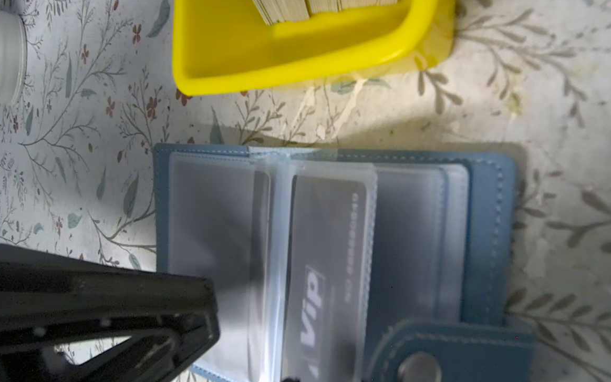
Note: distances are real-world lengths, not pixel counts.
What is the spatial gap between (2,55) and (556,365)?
0.491 meters

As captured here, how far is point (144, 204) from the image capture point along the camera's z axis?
23.0 centimetres

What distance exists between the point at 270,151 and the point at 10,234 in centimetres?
43.9

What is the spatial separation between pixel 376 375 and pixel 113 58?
0.870ft

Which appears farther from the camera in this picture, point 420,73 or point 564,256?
point 420,73

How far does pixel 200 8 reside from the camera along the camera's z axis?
130 mm

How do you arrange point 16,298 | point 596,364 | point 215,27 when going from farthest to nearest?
point 215,27 > point 16,298 > point 596,364

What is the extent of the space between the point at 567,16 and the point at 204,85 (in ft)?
0.343

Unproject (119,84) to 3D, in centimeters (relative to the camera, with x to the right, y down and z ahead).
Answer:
(-12.4, -6.7, 25.1)

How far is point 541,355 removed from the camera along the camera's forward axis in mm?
90

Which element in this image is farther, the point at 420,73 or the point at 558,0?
the point at 420,73

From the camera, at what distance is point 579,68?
0.279 ft

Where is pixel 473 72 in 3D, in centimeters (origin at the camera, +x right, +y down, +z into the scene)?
(5.0, -3.3, 10.2)

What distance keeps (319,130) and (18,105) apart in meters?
0.418

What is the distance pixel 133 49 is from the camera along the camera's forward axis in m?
0.238

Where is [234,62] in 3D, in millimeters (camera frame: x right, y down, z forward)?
(-26, -45, 138)

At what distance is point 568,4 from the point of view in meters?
0.087

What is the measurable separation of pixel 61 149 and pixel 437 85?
32.7 cm

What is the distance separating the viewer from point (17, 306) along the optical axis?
0.104m

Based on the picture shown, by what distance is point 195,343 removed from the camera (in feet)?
0.418

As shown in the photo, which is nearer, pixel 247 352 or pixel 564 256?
pixel 564 256

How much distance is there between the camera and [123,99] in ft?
0.813

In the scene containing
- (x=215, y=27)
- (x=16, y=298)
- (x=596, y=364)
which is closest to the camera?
(x=596, y=364)
